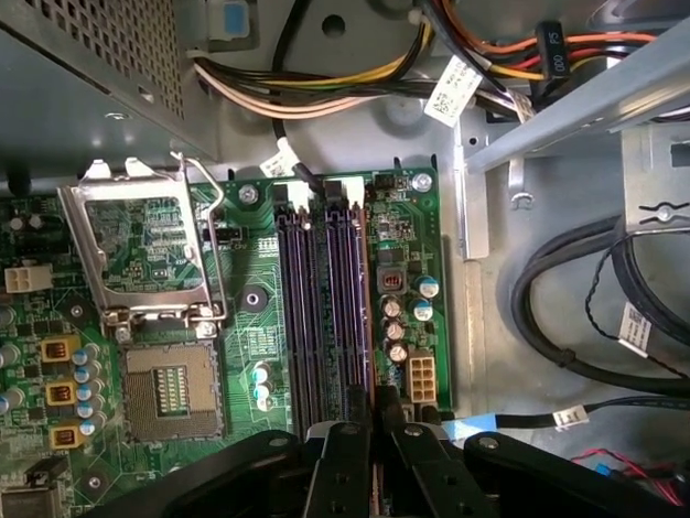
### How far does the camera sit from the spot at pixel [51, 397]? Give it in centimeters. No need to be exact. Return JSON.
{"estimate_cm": 17}

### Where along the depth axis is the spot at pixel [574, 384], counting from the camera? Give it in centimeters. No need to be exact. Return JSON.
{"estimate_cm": 20}

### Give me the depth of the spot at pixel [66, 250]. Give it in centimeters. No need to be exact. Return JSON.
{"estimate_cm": 18}

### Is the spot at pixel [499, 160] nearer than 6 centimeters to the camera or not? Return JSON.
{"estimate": false}

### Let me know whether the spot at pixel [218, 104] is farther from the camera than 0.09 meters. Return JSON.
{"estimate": true}

